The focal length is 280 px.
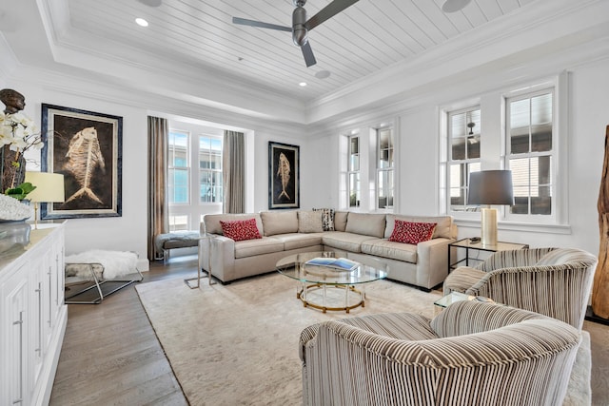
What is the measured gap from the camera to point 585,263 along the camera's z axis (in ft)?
5.53

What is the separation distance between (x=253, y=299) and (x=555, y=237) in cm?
349

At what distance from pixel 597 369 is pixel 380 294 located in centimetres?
179

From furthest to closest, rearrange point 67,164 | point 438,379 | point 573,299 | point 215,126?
point 215,126 > point 67,164 > point 573,299 > point 438,379

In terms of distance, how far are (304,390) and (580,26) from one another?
386 centimetres

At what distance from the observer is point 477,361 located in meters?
0.65

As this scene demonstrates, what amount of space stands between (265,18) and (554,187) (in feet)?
12.4

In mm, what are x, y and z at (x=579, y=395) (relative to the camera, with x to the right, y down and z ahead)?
(1580, 1106, 1611)

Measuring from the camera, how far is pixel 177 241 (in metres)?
4.77

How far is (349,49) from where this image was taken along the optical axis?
12.0 feet

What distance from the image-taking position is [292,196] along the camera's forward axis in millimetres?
6242

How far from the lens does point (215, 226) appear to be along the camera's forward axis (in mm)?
4246

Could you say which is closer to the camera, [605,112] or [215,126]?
[605,112]

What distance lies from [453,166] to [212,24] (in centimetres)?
376

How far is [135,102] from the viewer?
13.7ft

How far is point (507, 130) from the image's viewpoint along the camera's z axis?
366cm

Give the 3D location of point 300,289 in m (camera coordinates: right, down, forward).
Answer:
(-0.05, 1.05, 3.41)

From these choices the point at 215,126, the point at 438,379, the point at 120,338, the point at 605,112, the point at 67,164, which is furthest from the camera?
the point at 215,126

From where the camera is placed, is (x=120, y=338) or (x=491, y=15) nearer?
(x=120, y=338)

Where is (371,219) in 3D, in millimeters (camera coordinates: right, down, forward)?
(1141, 275, 4762)

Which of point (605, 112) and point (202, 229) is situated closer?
point (605, 112)

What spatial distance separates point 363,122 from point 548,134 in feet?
8.95

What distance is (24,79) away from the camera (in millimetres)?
3352
